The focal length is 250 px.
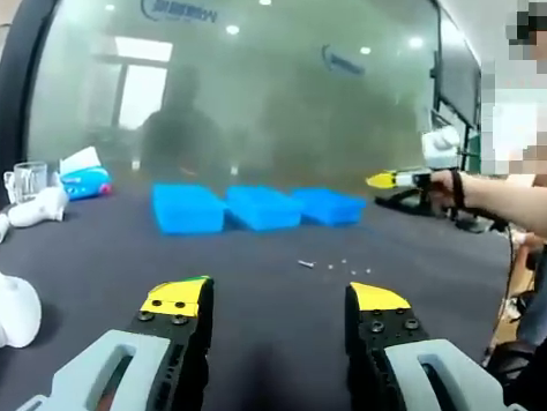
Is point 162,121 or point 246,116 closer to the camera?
point 162,121

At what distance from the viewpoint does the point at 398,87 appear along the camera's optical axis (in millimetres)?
991

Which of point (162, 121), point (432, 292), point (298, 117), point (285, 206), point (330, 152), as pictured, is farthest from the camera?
point (330, 152)

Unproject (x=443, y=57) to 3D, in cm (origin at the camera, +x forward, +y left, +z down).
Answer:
(56.6, -57.9, -49.2)

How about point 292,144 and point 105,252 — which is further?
point 292,144

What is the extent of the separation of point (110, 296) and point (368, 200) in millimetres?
994

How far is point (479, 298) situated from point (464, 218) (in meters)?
0.56

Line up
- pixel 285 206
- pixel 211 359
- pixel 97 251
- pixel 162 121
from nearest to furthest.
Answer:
pixel 211 359
pixel 97 251
pixel 285 206
pixel 162 121

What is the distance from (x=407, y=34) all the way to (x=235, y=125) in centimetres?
112.8

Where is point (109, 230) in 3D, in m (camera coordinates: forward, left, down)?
(0.381, 0.307, 0.053)

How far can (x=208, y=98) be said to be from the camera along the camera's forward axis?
628 millimetres

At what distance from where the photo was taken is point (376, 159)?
101.1cm

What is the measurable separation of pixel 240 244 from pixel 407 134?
1099 millimetres

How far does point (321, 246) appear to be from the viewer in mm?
443

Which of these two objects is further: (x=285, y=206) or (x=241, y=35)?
(x=241, y=35)

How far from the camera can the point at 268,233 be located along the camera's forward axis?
48.8 centimetres

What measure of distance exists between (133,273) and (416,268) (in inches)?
16.63

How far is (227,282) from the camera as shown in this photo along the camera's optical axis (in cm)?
29.2

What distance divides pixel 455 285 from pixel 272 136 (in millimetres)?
644

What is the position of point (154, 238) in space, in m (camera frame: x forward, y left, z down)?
(0.393, 0.210, 0.061)

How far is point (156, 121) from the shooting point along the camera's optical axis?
0.58 metres

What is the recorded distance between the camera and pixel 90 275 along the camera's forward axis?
236 mm

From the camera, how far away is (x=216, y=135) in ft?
2.19
